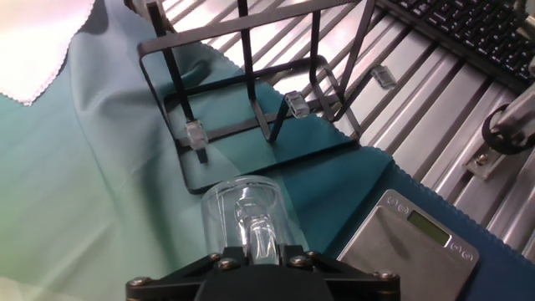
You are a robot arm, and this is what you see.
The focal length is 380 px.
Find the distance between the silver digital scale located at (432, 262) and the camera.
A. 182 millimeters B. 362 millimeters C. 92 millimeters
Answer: B.
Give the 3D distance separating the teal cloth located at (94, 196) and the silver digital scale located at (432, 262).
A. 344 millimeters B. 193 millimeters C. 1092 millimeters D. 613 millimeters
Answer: A.
